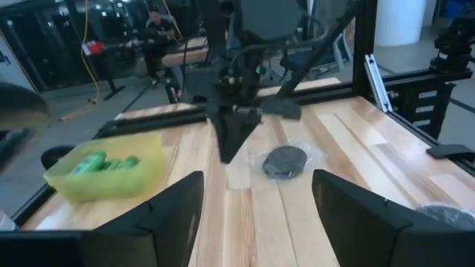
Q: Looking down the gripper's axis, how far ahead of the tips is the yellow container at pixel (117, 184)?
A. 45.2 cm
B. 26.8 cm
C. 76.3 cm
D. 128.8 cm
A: B
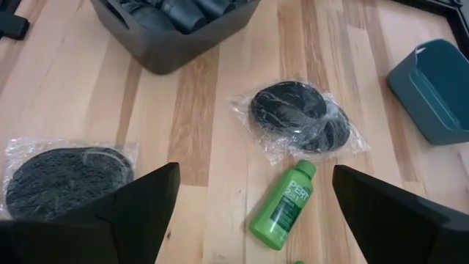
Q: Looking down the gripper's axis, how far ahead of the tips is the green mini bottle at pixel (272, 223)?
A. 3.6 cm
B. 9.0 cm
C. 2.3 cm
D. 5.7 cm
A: B
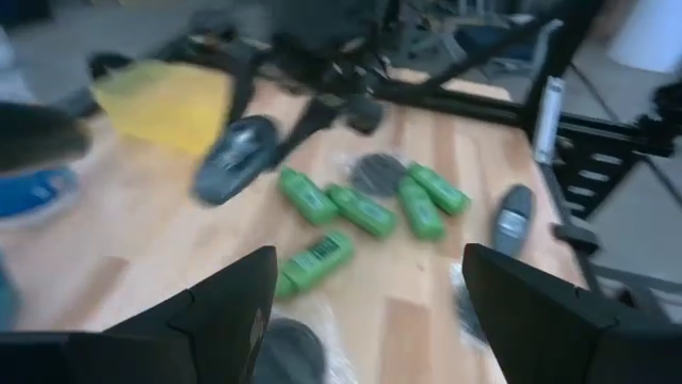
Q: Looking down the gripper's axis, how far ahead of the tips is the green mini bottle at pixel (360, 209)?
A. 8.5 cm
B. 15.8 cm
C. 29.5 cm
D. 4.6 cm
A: C
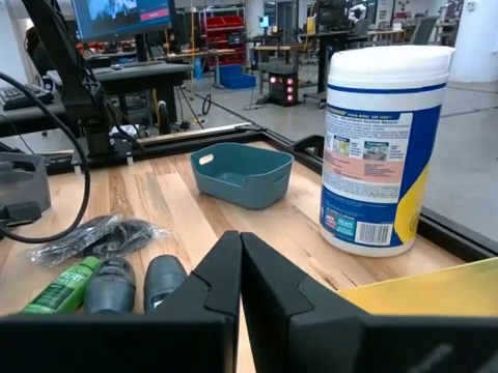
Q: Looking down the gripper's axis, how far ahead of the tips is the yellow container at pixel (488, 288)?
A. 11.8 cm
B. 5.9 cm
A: A
